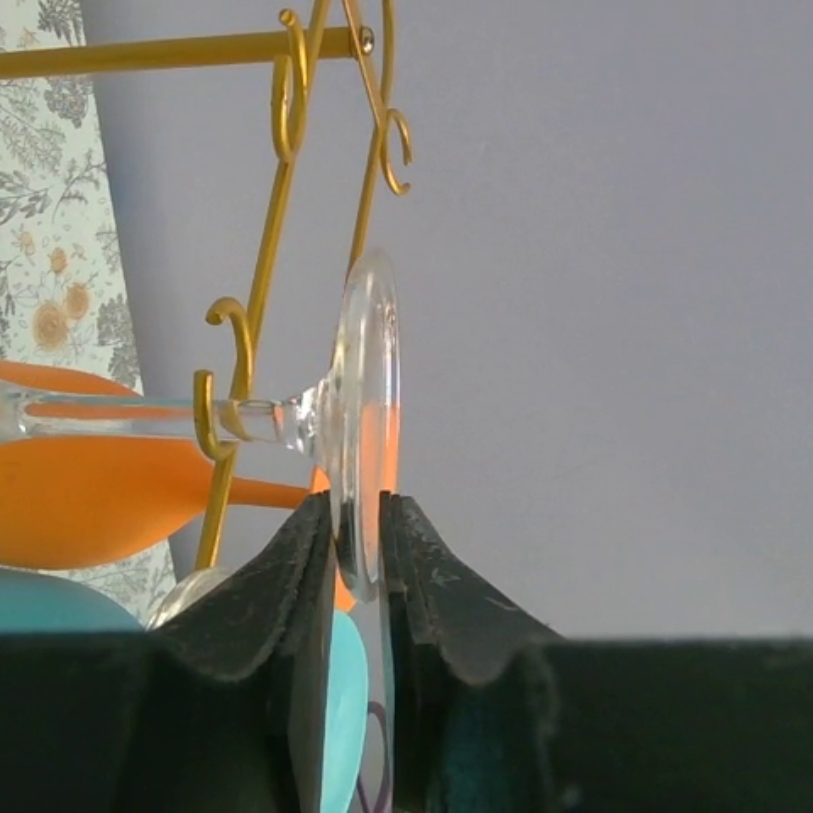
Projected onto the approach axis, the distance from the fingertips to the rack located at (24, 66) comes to 0.206 m.
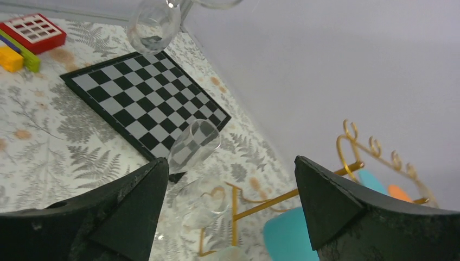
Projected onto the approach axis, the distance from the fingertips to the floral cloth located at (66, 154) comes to 0.152 m.
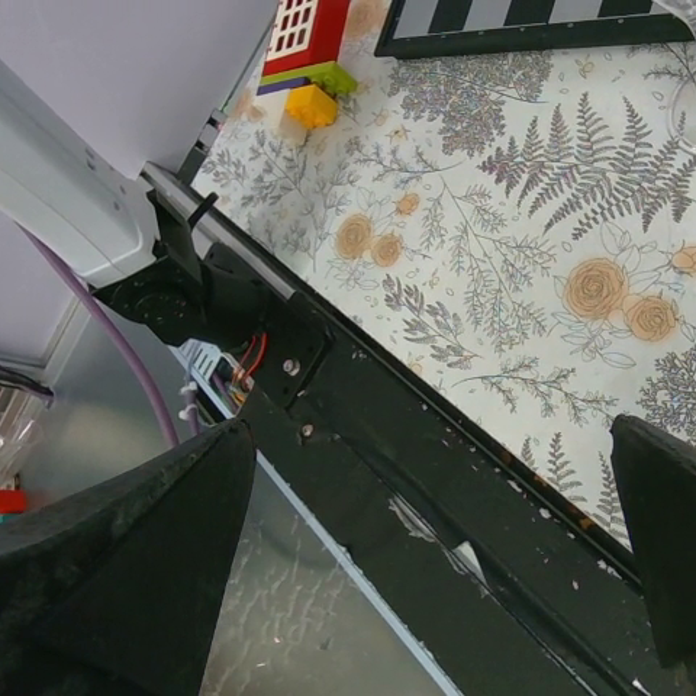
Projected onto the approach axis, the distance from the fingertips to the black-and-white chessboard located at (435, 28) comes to 0.425 m.
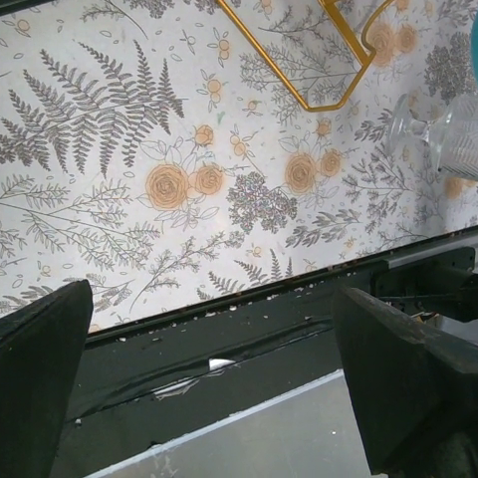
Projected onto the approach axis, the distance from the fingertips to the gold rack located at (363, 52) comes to 0.308 m.
